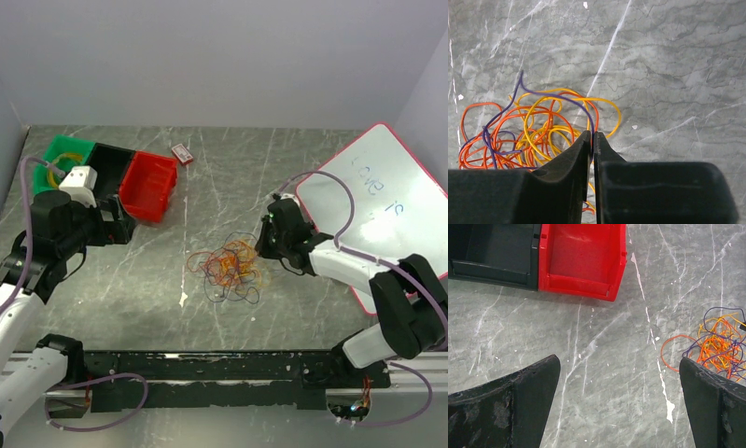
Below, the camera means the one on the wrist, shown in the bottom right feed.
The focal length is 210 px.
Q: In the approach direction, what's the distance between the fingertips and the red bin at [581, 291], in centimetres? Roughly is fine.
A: 18 centimeters
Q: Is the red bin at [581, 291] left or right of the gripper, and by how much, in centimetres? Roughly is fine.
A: 7 centimeters to the left
